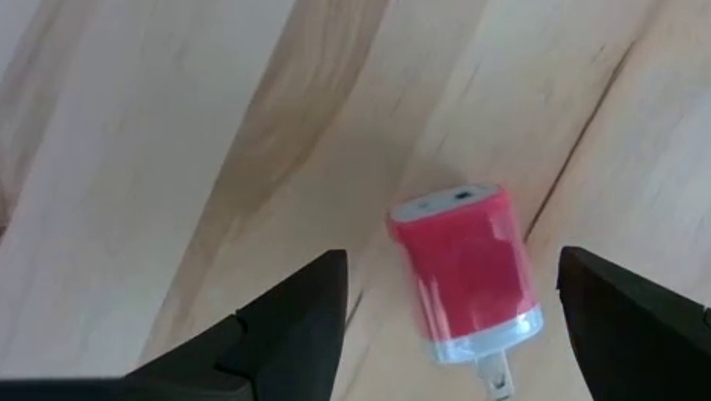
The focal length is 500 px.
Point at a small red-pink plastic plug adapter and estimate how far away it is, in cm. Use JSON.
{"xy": [468, 288], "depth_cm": 11.0}
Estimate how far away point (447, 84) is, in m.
0.130
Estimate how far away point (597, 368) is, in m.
0.090
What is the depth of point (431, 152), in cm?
13.3
